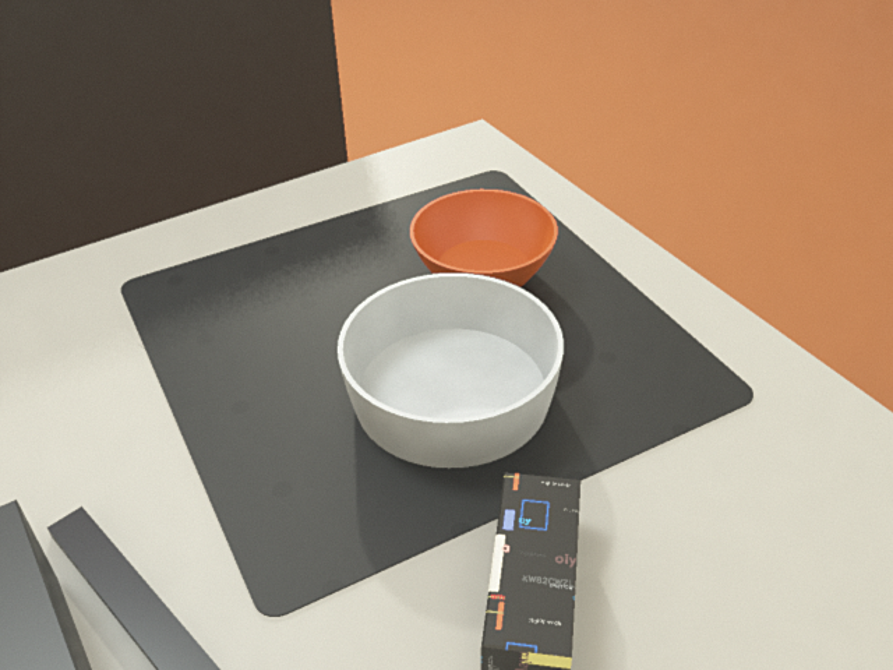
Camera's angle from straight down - 49°
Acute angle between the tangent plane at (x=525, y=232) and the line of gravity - 30°
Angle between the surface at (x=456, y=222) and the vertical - 29°
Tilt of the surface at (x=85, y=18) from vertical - 0°
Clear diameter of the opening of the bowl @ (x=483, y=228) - 7.8 centimeters
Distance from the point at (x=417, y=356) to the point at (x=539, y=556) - 15.1 centimeters
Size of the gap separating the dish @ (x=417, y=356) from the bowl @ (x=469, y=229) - 0.6 centimeters
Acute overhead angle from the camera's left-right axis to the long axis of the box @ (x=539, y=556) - 81°
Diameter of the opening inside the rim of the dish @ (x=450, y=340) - 10.1 centimeters
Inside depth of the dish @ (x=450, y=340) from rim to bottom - 3.2 centimeters
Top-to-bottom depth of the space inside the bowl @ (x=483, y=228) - 2.6 centimeters
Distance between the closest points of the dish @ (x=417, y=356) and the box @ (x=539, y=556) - 2.4 centimeters
